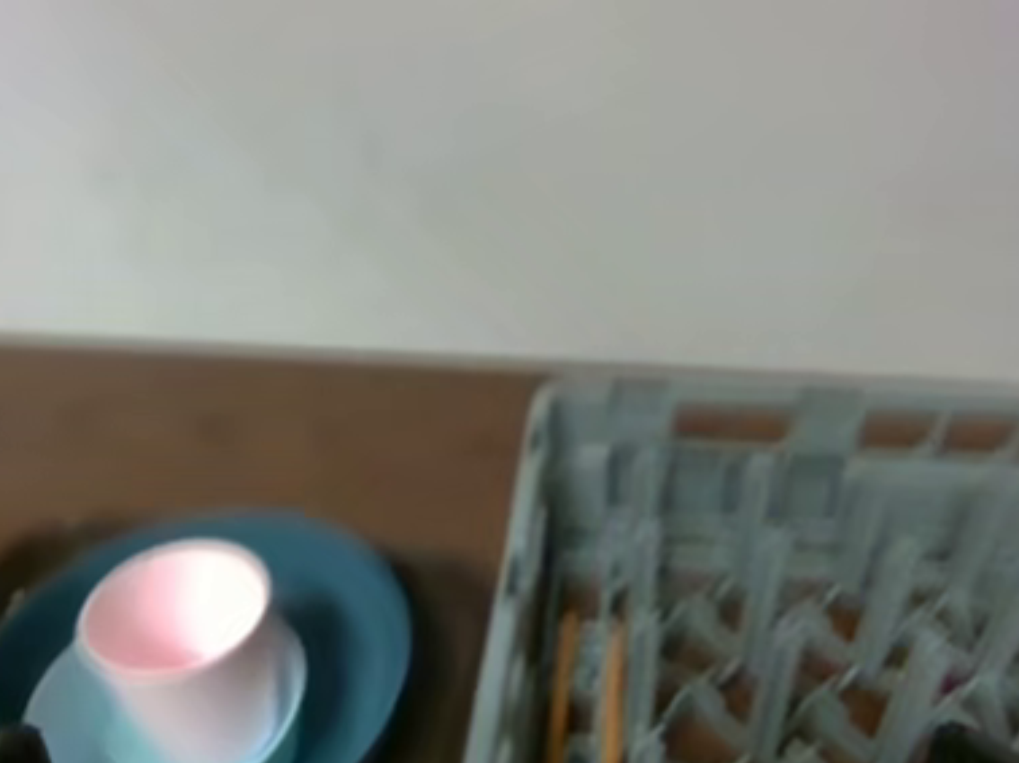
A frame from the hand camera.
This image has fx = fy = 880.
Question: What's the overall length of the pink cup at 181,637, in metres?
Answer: It measures roughly 0.097 meters.

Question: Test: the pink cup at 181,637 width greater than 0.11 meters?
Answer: No.

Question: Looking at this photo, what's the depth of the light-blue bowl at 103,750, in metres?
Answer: Its depth is about 0.399 meters.

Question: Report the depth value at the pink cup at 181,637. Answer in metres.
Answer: Roughly 0.389 meters.

